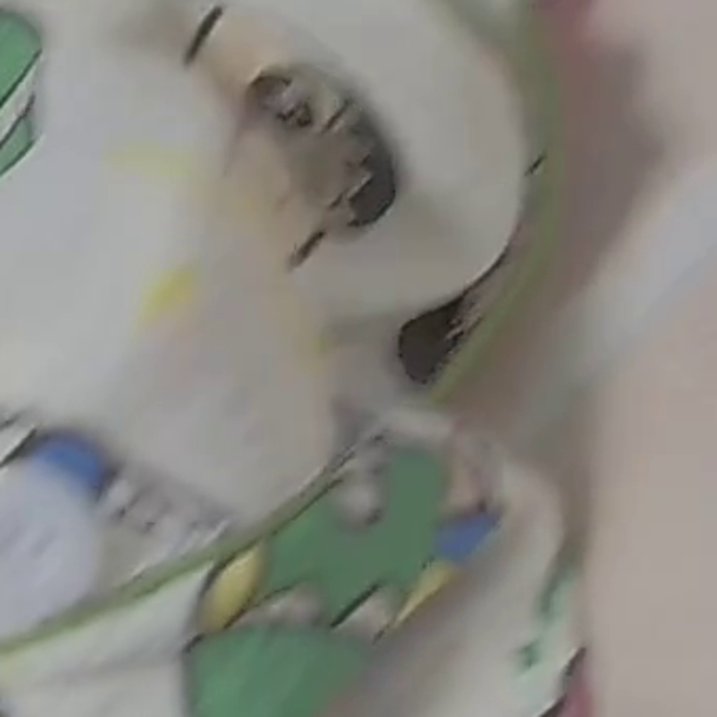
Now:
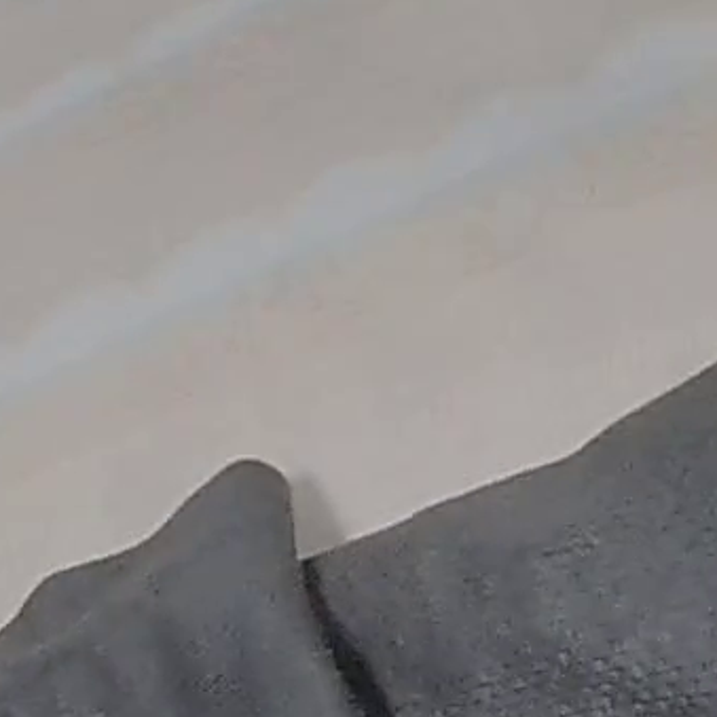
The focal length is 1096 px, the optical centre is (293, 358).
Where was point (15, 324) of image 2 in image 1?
out of view
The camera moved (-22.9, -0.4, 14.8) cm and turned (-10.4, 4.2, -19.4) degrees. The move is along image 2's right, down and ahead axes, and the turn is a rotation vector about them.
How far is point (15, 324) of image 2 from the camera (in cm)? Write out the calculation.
In image 1: out of view, so can't triangulate
Depth by eye ≈ 21.6 cm
